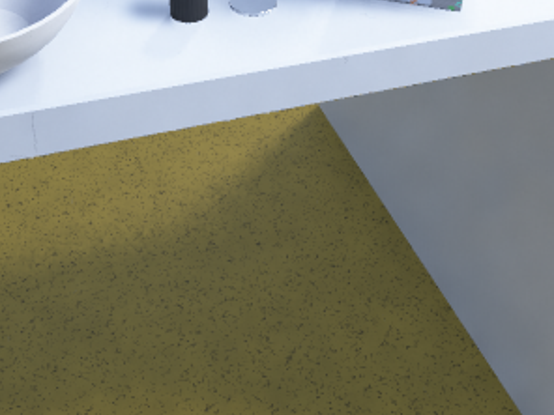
Between the surface at (60, 255) and the surface at (156, 402), the one that comes first in depth is the surface at (156, 402).
The vector from the surface at (60, 255) to the surface at (29, 128) has a length of 1.23 meters.
Of the surface at (29, 128) and the surface at (55, 367), the one sitting further away is the surface at (55, 367).
Straight-line distance, the surface at (156, 402) to the surface at (64, 10): 1.06 meters.
Of the surface at (437, 4) and the surface at (64, 10), the more distant from the viewpoint is the surface at (437, 4).
In this image, the depth of the surface at (126, 320) is roughly 1.48 meters.
The Euclidean distance from the surface at (437, 4) to the surface at (126, 320) measures 1.11 meters.
